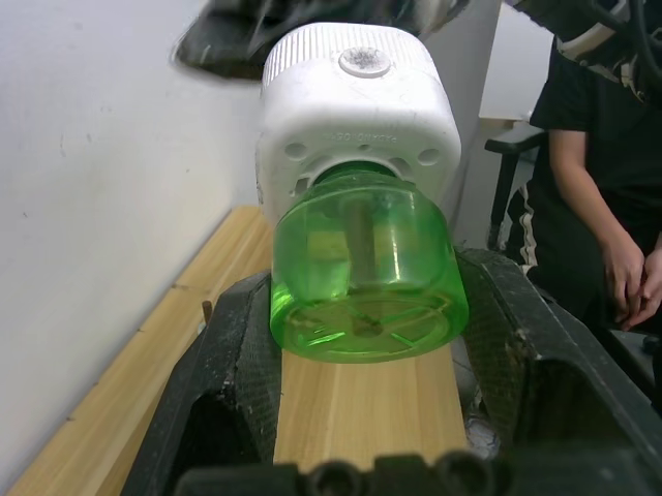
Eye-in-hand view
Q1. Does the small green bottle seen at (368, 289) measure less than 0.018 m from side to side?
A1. No.

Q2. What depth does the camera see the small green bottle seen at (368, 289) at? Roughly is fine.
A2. Estimated at 8 cm.

